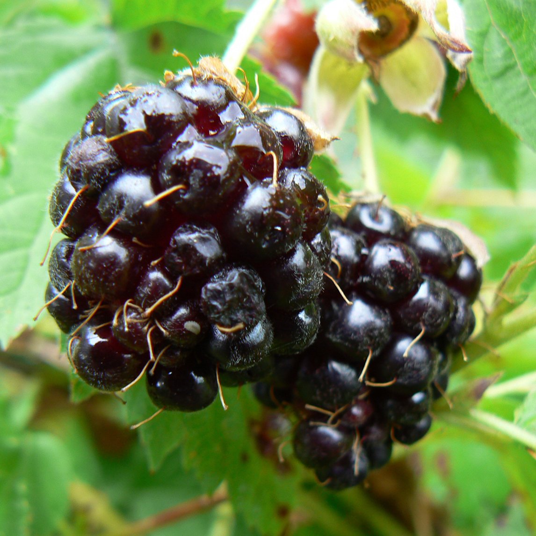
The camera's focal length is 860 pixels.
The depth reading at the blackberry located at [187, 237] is 4.8 cm.
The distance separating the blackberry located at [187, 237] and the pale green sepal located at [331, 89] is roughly 2.5 cm.
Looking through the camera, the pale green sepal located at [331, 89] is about 6.8 cm away.
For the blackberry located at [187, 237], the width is 2.0 cm.
